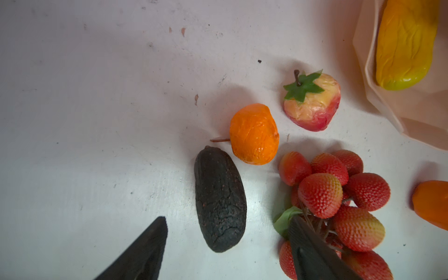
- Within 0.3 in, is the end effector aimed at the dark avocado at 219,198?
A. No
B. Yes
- A
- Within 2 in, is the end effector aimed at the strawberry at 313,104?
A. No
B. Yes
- A
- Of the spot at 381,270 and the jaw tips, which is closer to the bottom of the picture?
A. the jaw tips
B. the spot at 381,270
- B
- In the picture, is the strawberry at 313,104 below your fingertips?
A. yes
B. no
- B
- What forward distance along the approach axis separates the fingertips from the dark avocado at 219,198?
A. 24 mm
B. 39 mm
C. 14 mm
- B
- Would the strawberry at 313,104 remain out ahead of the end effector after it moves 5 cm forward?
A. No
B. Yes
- B
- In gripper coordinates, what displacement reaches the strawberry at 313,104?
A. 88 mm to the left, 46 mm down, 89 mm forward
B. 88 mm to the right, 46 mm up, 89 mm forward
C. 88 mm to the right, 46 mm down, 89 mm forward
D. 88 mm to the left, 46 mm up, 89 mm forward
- B
